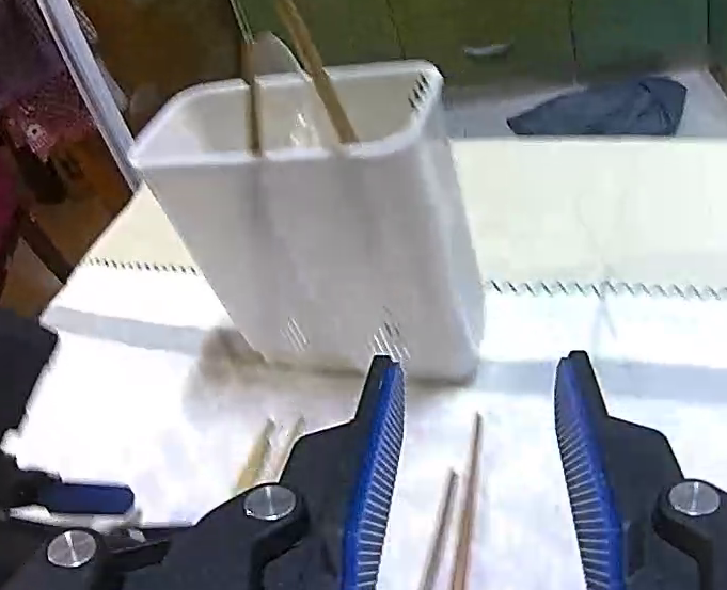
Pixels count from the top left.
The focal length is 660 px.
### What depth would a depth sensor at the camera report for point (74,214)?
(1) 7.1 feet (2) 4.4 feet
(1)

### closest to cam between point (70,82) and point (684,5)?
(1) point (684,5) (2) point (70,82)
(2)

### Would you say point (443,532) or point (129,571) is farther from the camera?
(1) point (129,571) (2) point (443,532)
(2)

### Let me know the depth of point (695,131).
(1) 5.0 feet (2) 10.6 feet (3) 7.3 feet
(1)

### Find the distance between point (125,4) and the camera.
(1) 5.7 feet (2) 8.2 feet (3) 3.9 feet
(3)

